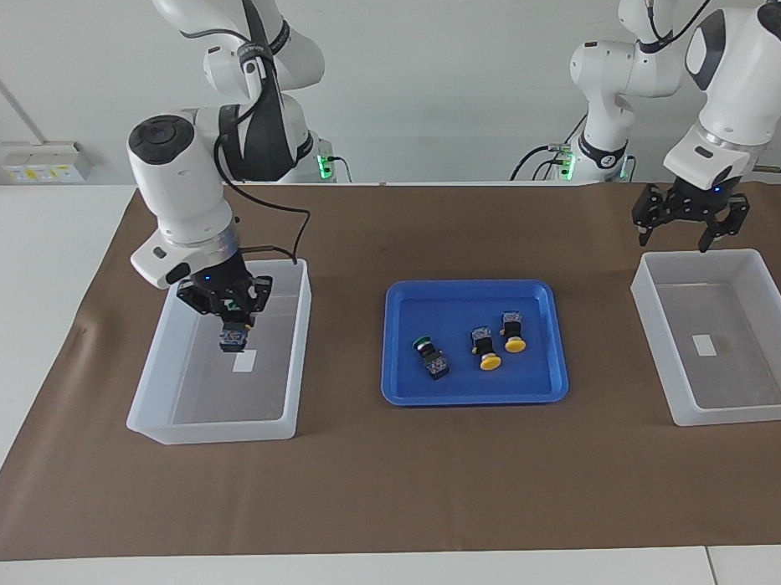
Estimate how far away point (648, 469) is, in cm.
85.9
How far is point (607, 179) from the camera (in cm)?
137.0
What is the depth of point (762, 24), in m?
0.532
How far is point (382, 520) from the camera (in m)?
0.804
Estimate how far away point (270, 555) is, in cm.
77.3
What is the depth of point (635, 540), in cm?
79.1
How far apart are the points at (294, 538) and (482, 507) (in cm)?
29.4
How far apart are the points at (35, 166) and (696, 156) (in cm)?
218.3
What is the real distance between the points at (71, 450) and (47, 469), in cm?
4.0
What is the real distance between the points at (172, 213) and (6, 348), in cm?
65.9
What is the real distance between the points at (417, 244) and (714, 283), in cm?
63.7
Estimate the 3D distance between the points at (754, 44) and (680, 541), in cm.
69.7
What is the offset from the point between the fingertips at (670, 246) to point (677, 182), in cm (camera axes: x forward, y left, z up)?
-9.4, 3.1, 8.0
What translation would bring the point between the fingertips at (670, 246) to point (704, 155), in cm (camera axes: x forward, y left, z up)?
-18.0, 3.6, 9.6
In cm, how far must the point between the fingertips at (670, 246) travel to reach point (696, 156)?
20.8
